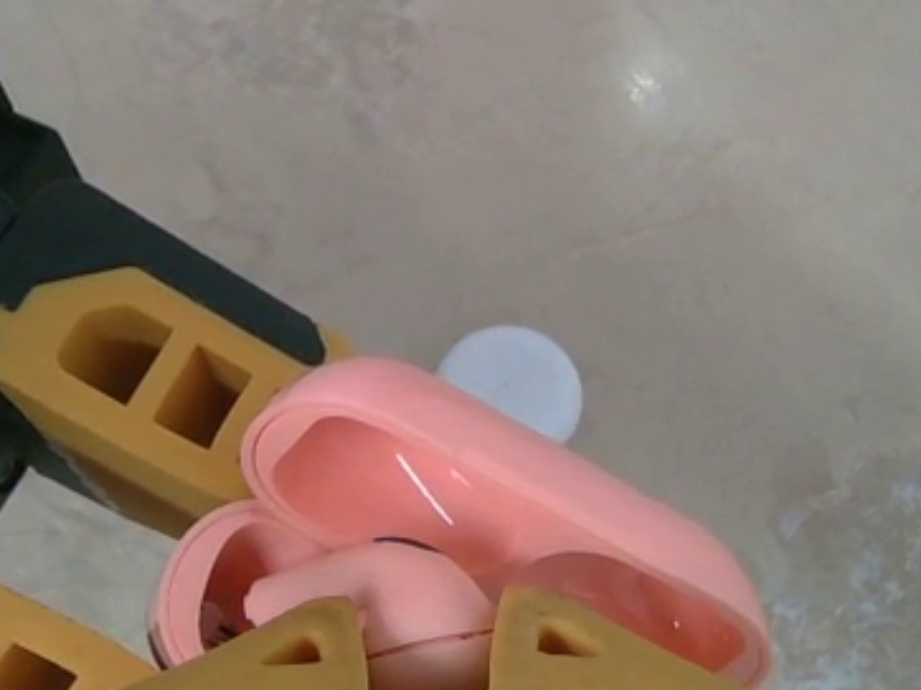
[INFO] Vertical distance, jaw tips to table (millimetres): 227
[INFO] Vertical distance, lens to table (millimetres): 326
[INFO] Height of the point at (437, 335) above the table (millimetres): 0
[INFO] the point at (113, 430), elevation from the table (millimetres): 222
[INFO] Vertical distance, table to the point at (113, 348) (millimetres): 220
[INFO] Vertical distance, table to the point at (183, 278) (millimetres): 223
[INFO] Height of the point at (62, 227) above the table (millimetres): 229
